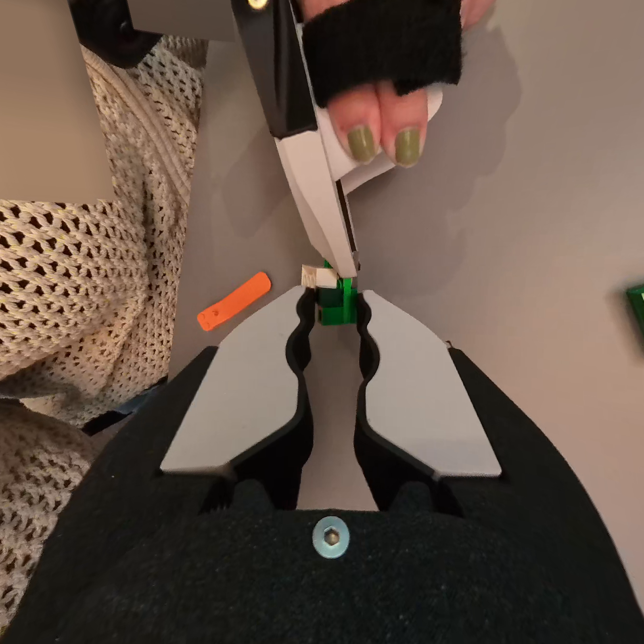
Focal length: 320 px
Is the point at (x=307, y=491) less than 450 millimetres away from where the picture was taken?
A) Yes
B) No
A
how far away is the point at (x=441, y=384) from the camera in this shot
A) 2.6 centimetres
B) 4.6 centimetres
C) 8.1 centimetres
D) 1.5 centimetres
C
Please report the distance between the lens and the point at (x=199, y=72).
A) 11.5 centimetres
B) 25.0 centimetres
B
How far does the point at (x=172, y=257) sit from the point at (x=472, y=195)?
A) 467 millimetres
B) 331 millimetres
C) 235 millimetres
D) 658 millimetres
C
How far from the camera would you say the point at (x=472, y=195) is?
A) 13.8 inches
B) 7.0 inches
B
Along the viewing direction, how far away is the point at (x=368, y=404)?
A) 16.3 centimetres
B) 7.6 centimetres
B
